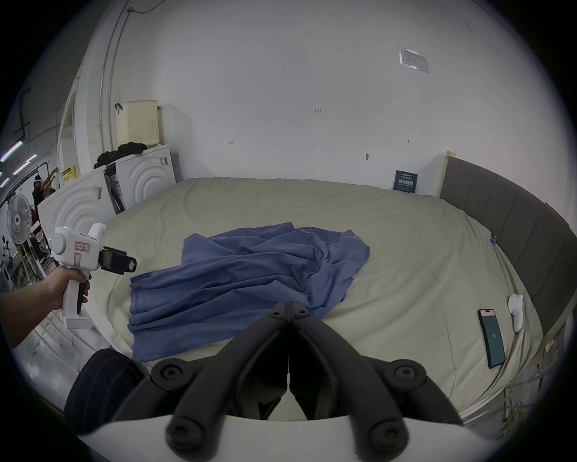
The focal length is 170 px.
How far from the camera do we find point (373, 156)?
0.975 meters

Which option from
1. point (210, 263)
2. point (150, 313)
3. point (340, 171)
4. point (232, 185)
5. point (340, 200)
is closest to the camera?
point (150, 313)

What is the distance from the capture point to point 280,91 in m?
0.890

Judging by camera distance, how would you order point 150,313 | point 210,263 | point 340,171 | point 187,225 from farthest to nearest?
point 340,171 > point 187,225 > point 210,263 > point 150,313

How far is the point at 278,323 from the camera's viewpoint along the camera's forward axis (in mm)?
82

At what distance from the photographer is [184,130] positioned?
45.90 inches

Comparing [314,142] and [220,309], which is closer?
[220,309]

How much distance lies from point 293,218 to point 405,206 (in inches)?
22.09

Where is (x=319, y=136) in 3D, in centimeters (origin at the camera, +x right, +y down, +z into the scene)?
(20.1, -62.1, 100.2)

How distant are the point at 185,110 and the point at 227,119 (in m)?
0.478

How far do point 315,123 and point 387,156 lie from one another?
1.715 ft

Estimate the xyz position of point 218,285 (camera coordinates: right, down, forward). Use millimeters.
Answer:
(-148, 115, 328)

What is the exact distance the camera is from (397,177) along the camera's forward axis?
3.261ft

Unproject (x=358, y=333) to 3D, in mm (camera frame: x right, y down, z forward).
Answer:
(121, 176, 243)

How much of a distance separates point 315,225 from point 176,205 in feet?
2.269

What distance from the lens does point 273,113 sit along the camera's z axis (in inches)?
38.61

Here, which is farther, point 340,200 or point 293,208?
point 340,200

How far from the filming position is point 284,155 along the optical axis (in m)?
1.119

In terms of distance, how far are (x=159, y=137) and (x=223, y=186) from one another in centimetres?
108.5

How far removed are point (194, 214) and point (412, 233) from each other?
0.842 metres

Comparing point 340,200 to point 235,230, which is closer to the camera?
point 235,230

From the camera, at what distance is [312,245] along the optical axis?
420 mm

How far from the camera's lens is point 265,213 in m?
0.635
